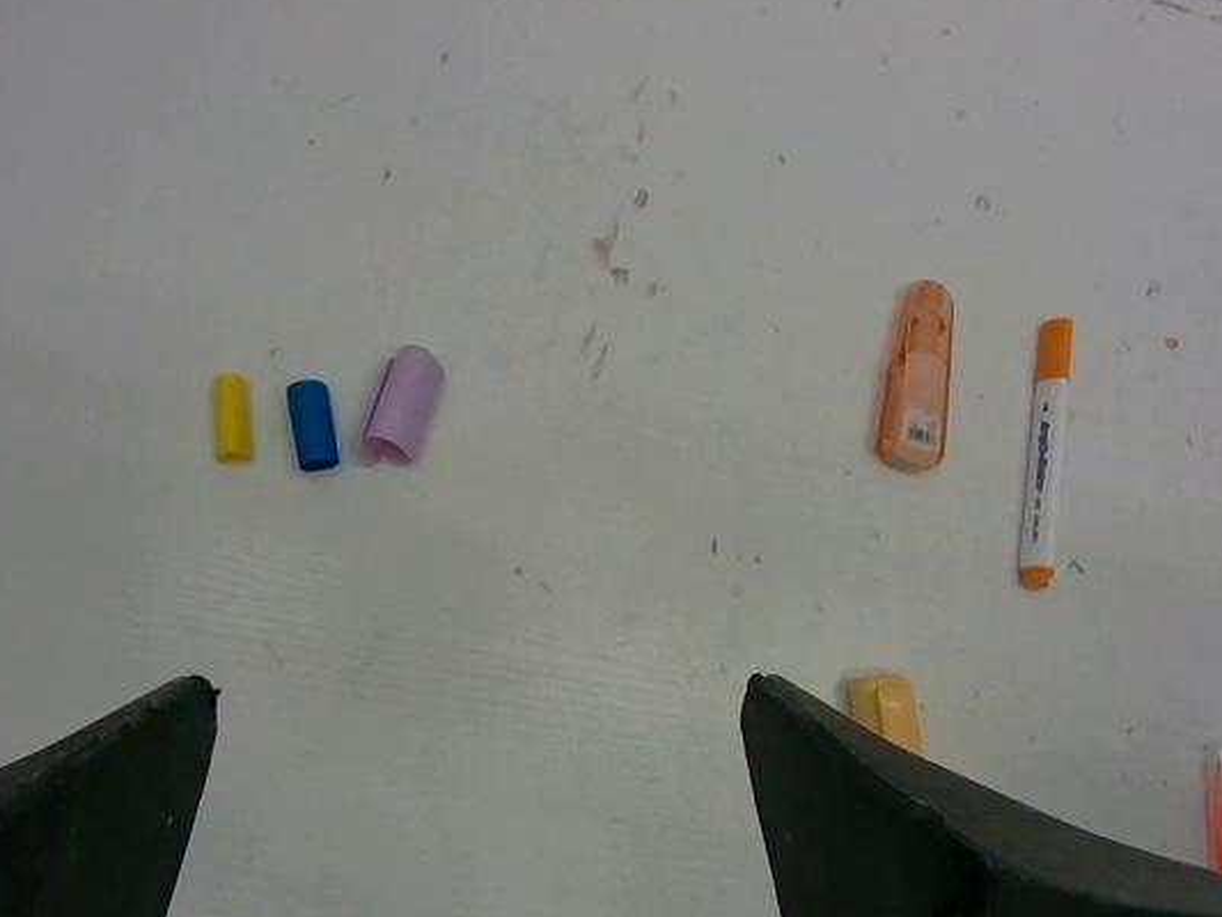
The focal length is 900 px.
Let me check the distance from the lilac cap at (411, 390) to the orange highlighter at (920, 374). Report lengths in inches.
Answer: 8.2 in
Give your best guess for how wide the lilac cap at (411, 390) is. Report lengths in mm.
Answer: 22 mm
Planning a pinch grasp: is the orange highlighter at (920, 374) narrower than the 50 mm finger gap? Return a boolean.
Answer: true
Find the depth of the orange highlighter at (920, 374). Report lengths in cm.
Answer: 36.7 cm
